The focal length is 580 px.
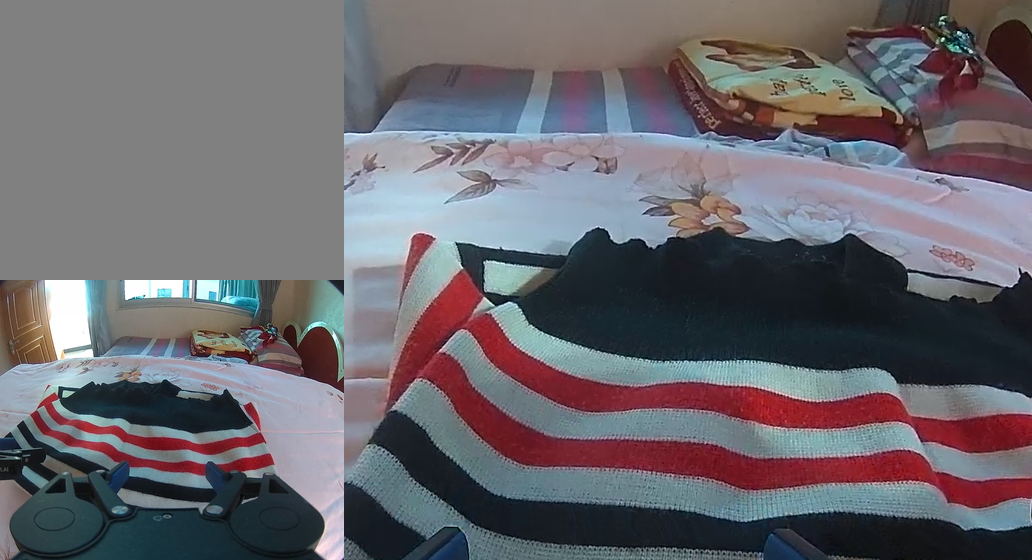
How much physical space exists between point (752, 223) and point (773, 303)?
10.5cm

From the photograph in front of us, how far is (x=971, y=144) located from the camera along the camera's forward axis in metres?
1.23

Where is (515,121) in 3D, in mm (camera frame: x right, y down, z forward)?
(-383, -377, 1261)

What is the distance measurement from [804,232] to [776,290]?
0.10m

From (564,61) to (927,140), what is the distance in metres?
1.06

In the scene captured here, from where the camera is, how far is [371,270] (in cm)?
30.4

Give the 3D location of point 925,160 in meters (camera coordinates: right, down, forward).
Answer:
(0.565, -0.305, 1.291)

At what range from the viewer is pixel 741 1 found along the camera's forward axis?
168.8 centimetres

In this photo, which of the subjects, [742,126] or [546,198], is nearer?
[546,198]

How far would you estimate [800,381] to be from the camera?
23.7 cm

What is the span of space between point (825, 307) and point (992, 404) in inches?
4.08

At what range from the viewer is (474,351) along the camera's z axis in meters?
0.22

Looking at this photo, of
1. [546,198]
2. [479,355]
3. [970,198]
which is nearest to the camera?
[479,355]

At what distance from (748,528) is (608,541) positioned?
0.151 feet

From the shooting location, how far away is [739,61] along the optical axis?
1473 millimetres

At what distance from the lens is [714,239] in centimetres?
34.7

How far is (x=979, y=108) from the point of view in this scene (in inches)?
48.26

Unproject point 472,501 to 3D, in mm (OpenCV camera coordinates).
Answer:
(-72, 73, 174)

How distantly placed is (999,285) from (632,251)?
274 mm

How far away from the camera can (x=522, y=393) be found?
222 mm

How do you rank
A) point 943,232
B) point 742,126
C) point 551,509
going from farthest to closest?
point 742,126 > point 943,232 > point 551,509

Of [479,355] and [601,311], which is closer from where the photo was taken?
[479,355]

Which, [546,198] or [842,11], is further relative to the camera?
[842,11]
